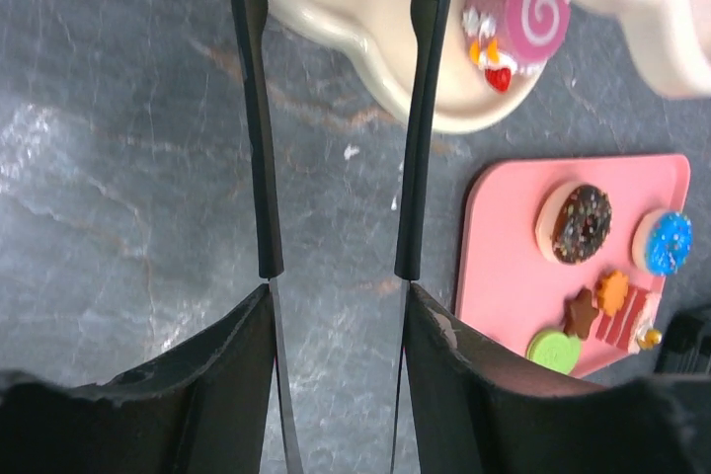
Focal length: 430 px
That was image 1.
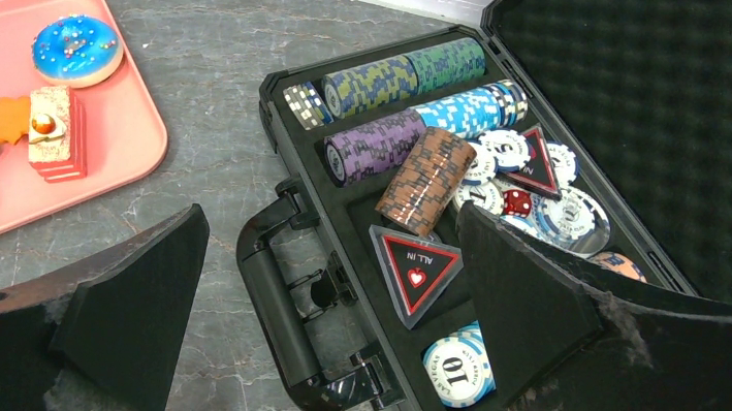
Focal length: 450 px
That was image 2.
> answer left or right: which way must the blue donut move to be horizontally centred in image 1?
left
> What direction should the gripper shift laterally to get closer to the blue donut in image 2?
left
